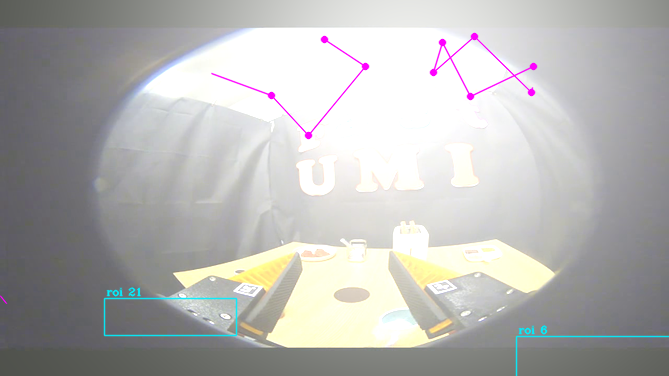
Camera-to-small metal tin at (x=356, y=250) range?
around 29.9 inches
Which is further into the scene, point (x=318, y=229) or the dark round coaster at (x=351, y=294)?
point (x=318, y=229)
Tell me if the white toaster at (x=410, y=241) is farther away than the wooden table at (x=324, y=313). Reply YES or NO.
YES
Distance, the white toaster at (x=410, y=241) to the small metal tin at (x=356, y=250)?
around 11.0 inches
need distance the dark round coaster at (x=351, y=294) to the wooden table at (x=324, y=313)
around 4.9 inches
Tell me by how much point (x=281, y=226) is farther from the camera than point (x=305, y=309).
around 40.5 inches
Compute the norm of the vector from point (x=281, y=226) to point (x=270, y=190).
around 14.8 inches
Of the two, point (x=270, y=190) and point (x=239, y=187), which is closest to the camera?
point (x=239, y=187)
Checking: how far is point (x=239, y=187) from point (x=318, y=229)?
around 28.4 inches
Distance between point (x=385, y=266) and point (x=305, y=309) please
around 16.1 inches
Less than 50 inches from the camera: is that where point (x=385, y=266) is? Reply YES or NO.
YES
